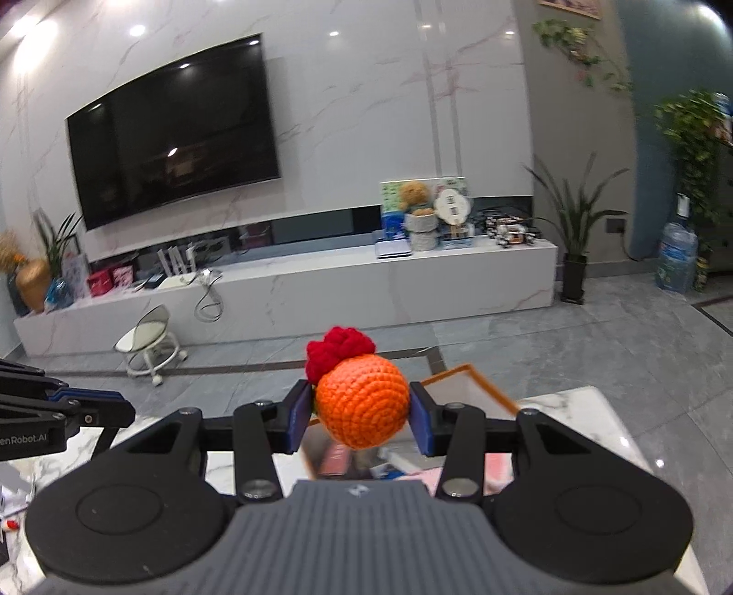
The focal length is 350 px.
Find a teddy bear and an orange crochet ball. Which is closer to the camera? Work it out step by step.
Teddy bear: pixel (413, 193), depth ≈ 144.7 cm
Orange crochet ball: pixel (362, 399), depth ≈ 11.7 cm
Comparison: 11.7 < 144.7
Closer: orange crochet ball
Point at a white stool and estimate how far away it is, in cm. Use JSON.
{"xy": [151, 333], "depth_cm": 132.9}
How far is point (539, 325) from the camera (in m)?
1.380
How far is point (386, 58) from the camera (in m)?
1.258
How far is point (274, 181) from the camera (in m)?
1.514
